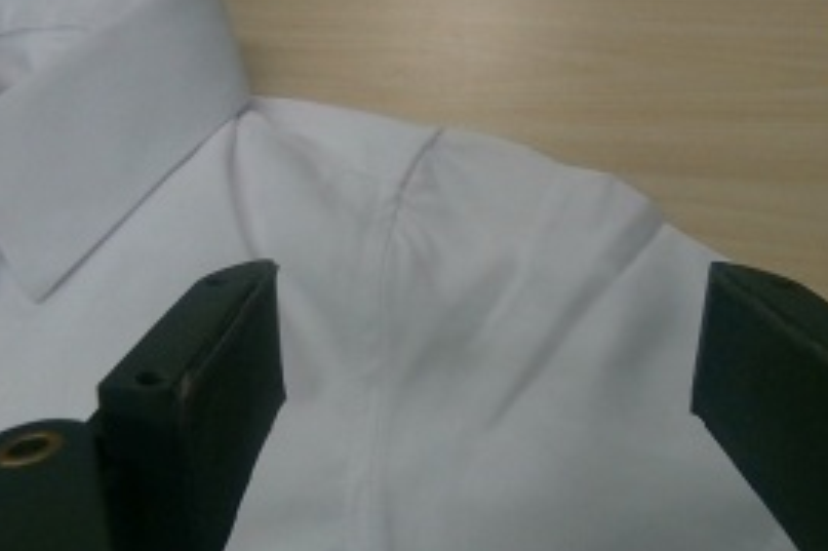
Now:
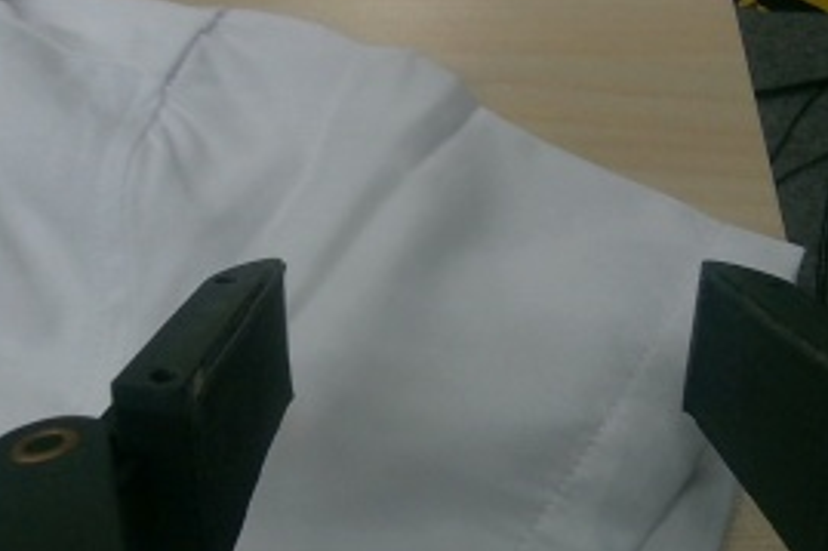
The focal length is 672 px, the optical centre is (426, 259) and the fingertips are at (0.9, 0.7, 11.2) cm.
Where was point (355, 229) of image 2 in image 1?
[568, 324]
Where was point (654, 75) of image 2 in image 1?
[813, 200]
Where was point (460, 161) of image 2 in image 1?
[654, 269]
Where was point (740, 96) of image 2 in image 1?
out of view
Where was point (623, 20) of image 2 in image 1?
[782, 149]
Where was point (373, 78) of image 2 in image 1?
[575, 195]
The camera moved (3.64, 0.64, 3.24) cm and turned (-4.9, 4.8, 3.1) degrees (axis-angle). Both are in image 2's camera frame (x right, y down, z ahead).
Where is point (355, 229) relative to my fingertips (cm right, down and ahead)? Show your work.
Match in image 1: (568, 324)
Lens distortion: small
Without the rotation = (568, 324) rotated by (4.9, -4.8, -3.1) degrees = (511, 260)
Shift in x = 511 - 355 = 156 px
Pixels from centre = 511 - 426 = 85 px
Depth = (focal length × move right - pixels from centre × move ahead) / shift = (672 × 3.64 - 85 × 3.24) / 156 = (2446.08 - 275.4) / 156 = 2170.68 / 156 = 13.9 cm
Right of the camera = (x - centre x) × depth / focal length = (355 - 426) × 13.9 / 672 = -1.5 cm
Down from the camera = (y - centre y) × depth / focal length = (229 - 259) × 13.9 / 672 = -0.6 cm
Offset = (right, down, depth) - fingertips = (-1.5, -0.6, 13.9) - (0.9, 0.7, 11.2) = (-2.4, -1.3, 2.7) cm
Is that point where the fingertips would close? no
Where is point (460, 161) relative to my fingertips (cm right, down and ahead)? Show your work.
Match in image 1: (654, 269)
Lens distortion: small
Without the rotation = (654, 269) rotated by (4.9, -4.8, -3.1) degrees = (592, 201)
Shift in x = 592 - 460 = 132 px
Pixels from centre = 592 - 426 = 166 px
Depth = (focal length × move right - pixels from centre × move ahead) / shift = (672 × 3.64 - 166 × 3.24) / 132 = (2446.08 - 537.84) / 132 = 1908.24 / 132 = 14.5 cm
Right of the camera = (x - centre x) × depth / focal length = (460 - 426) × 14.5 / 672 = 0.7 cm
Down from the camera = (y - centre y) × depth / focal length = (161 - 259) × 14.5 / 672 = -2.1 cm
Offset = (right, down, depth) - fingertips = (0.7, -2.1, 14.5) - (0.9, 0.7, 11.2) = (-0.2, -2.8, 3.3) cm
Is that point where the fingertips would close? no
